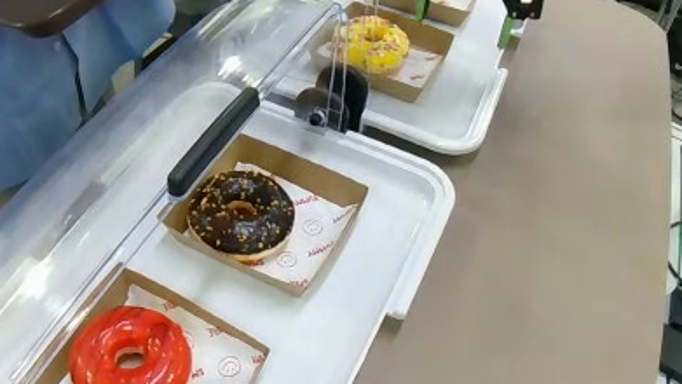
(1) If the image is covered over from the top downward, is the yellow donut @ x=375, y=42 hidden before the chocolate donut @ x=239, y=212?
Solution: yes
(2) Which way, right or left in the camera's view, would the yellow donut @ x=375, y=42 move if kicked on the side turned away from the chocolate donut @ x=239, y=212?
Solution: left
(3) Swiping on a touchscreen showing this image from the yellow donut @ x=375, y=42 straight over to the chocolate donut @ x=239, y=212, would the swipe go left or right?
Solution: left
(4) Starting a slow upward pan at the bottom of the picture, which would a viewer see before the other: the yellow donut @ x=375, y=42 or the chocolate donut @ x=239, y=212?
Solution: the chocolate donut
